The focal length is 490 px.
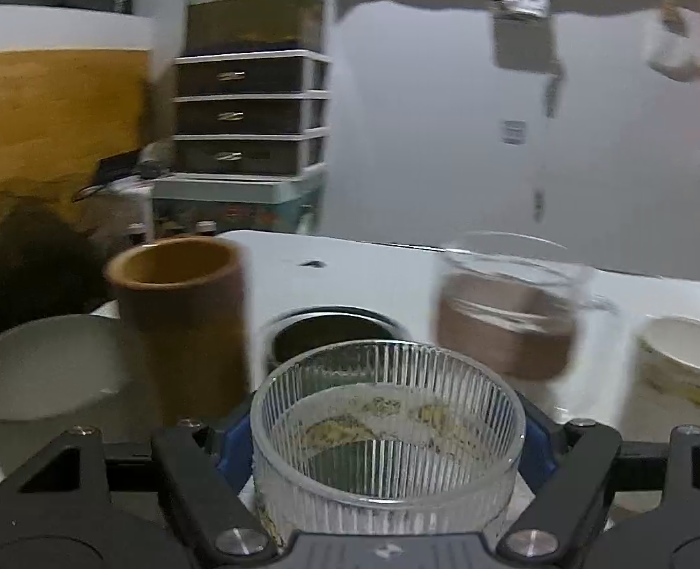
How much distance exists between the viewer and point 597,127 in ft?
3.40

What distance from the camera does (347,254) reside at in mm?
610

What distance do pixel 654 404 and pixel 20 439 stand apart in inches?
10.13

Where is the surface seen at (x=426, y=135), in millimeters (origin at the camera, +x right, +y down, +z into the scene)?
(186, -367, 1163)

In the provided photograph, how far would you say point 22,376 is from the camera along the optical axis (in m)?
0.16

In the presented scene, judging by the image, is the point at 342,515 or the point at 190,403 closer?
the point at 342,515

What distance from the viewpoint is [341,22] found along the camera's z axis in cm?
110.8

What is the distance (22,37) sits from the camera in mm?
808

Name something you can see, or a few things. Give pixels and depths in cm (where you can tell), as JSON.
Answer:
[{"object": "dark green can", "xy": [332, 330]}, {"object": "stemmed glass", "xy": [386, 433]}, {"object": "brown tube-shaped cup", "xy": [180, 324], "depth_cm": 21.1}, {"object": "white paper cup", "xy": [685, 377], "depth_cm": 18.0}, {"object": "pale jug", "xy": [48, 390], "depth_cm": 16.3}, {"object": "brown band", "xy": [510, 314]}]

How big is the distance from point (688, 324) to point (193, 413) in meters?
0.26

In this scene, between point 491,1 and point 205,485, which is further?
point 491,1

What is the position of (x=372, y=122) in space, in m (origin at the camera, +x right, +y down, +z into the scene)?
(0.052, -0.404, 1.188)

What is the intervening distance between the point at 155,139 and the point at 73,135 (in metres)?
0.34

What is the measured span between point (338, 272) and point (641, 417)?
38.8 cm

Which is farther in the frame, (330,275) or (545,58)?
(545,58)

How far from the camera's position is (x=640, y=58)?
941 mm

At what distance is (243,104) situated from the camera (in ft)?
3.33

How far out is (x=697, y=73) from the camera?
89.8cm
